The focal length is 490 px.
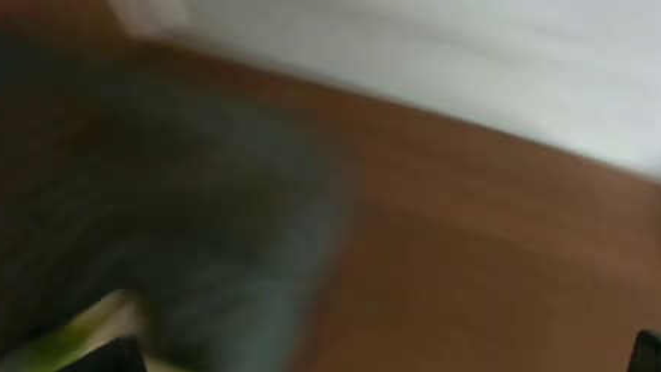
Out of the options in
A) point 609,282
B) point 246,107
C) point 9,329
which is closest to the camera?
point 9,329

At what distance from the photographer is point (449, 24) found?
515 mm

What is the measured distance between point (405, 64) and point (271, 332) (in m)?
0.342

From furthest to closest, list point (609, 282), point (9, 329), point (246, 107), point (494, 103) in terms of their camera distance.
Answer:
point (246, 107) → point (494, 103) → point (609, 282) → point (9, 329)

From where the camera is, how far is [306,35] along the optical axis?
23.95 inches

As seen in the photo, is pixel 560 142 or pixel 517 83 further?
pixel 560 142

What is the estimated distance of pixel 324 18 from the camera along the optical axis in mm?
573

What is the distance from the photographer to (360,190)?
1.975ft

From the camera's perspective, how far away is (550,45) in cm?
48.9

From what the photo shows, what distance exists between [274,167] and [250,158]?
0.034m

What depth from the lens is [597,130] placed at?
1.848 ft

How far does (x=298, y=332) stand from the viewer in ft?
1.708

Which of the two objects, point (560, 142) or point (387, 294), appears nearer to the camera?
point (387, 294)

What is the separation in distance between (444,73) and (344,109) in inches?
5.97

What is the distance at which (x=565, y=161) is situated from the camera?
0.603 metres

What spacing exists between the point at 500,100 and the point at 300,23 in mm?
260

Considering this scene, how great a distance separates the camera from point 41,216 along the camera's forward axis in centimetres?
50.8

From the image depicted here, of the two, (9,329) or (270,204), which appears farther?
(270,204)

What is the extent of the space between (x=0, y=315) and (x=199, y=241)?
182mm

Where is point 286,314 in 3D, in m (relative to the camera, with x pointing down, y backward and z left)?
(0.136, -0.528, 0.045)

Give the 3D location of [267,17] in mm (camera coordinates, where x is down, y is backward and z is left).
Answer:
(-204, -605, 75)

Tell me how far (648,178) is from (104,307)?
647 mm

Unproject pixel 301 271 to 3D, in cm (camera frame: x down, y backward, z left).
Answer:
(9.5, -55.2, 3.0)
